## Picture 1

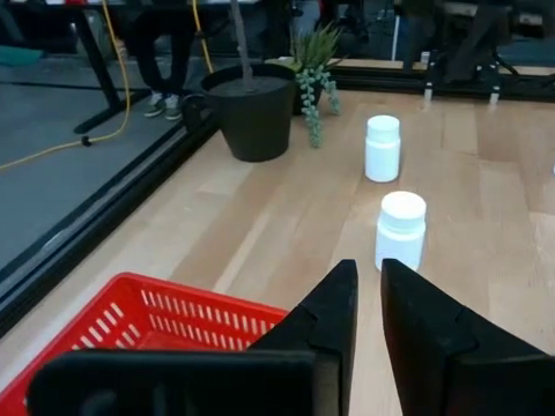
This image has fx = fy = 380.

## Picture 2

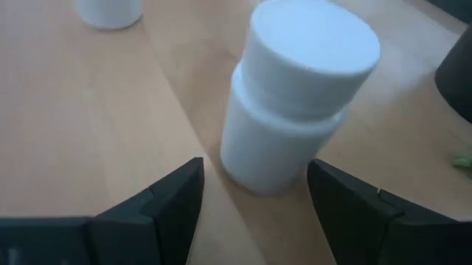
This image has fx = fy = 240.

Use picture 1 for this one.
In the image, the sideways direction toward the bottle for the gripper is right.
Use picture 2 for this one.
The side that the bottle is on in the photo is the left.
